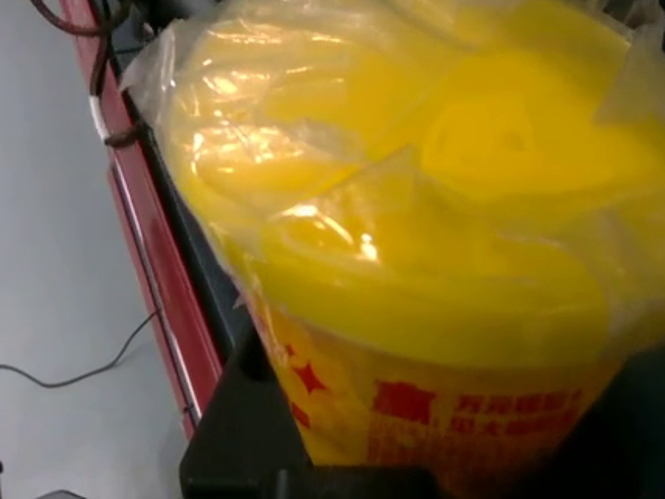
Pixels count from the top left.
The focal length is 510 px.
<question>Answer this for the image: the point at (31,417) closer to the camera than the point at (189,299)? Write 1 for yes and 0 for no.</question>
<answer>0</answer>
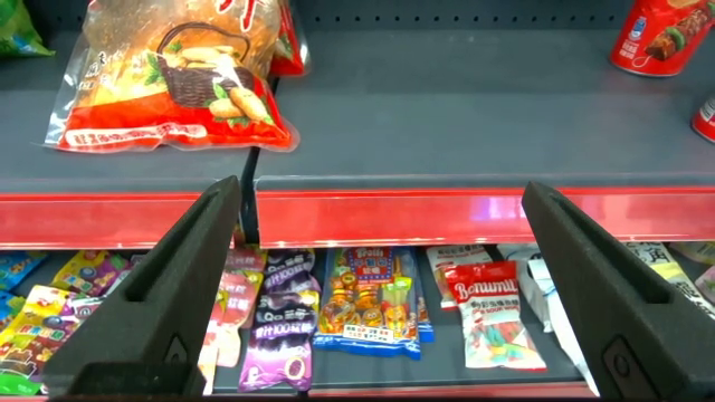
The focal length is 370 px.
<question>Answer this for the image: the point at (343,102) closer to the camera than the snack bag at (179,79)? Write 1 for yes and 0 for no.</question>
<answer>0</answer>
